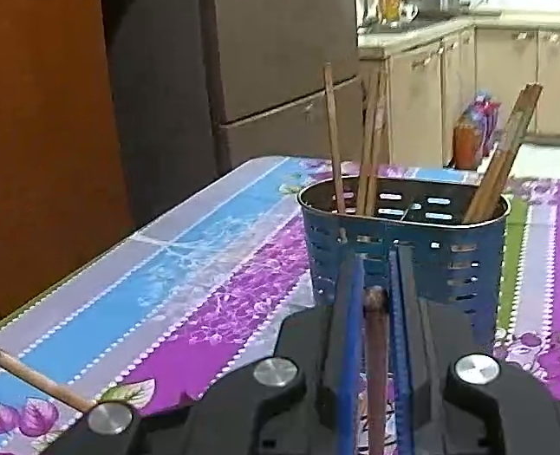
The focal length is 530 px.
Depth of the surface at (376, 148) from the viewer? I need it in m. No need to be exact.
0.41 meters
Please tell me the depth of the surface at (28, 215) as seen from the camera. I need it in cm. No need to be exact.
99 centimeters
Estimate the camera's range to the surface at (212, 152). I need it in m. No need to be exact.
1.13 meters
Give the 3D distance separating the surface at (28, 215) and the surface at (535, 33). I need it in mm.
2870 millimeters
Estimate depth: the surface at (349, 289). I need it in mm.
108 millimeters
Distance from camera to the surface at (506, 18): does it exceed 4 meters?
no
